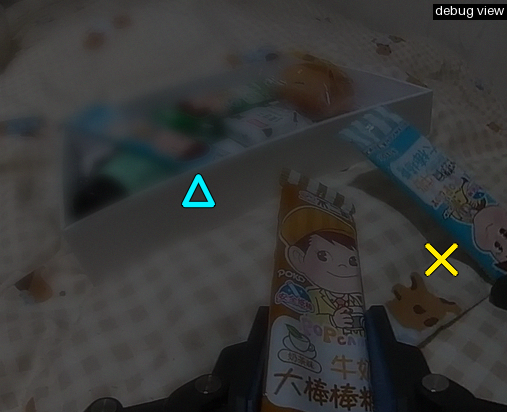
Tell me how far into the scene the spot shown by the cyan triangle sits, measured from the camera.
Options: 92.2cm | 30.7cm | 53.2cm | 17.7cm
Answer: 17.7cm
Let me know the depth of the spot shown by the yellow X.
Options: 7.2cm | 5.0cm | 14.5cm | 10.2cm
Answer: 14.5cm
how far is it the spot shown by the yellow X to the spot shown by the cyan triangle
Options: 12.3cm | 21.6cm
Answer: 12.3cm
